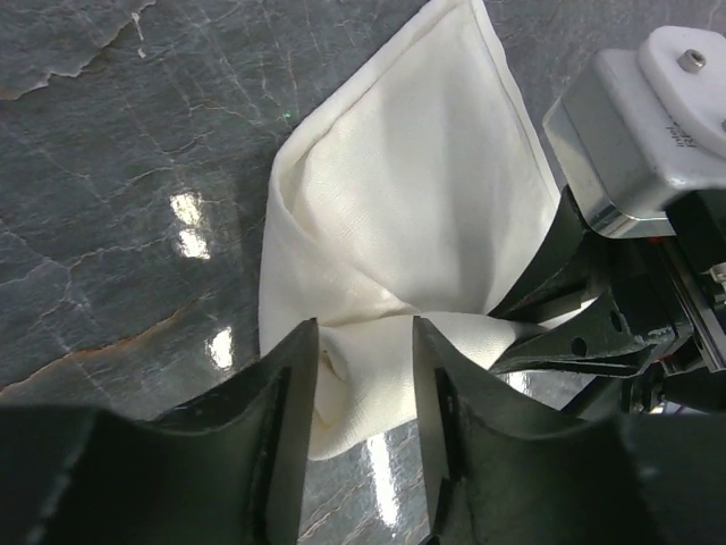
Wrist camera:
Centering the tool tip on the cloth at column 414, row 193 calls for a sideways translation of 23 millimetres right.
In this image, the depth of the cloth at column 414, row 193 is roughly 211 millimetres.
